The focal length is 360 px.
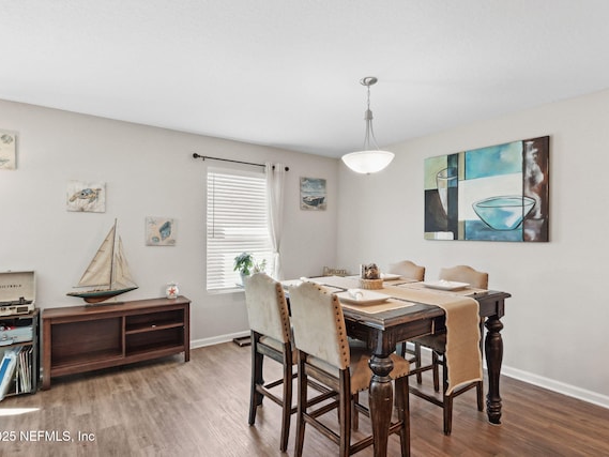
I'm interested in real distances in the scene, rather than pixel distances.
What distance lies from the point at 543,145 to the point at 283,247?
3139 millimetres

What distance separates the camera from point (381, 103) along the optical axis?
3109 mm

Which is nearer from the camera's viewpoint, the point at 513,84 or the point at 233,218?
the point at 513,84

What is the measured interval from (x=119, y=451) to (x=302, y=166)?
12.3ft

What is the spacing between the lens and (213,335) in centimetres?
431

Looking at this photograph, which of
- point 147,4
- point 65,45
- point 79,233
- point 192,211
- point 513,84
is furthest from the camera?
point 192,211

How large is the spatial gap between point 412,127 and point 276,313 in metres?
2.61

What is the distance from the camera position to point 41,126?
11.1ft

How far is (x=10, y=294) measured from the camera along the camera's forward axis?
10.5 ft

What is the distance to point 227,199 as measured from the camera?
4.43 meters

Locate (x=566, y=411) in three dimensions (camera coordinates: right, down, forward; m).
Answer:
(1.99, 1.39, 2.61)

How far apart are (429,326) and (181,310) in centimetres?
270

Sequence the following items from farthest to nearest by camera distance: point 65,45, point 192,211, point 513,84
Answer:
point 192,211 → point 513,84 → point 65,45

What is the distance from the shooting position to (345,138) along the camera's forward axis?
426 cm

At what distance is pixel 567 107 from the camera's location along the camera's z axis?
9.57 ft

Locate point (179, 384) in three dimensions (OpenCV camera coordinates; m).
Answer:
(-1.10, 1.38, 3.19)

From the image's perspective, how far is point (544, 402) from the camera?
9.04 feet

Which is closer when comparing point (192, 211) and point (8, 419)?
point (8, 419)

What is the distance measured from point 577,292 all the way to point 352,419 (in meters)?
2.14

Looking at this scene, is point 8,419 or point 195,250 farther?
point 195,250

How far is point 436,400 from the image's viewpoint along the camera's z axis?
237cm

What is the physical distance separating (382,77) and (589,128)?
178 cm

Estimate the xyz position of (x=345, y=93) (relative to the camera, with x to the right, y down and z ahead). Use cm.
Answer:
(34, -111, 291)
